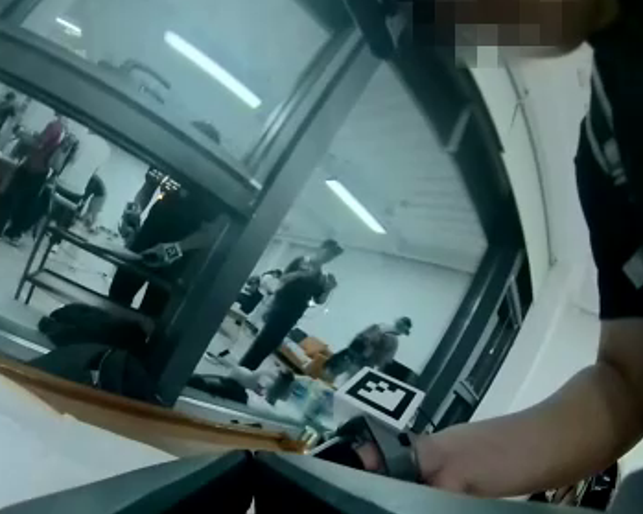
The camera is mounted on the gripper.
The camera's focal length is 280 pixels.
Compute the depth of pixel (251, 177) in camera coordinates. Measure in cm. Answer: About 67.1 centimetres
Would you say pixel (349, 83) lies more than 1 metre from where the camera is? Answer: No
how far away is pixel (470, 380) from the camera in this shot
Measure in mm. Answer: About 2005 millimetres
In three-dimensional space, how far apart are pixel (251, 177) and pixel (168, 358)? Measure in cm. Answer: About 49.9 centimetres
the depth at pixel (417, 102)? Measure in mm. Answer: About 1421 millimetres
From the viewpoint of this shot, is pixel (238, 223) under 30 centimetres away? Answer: No
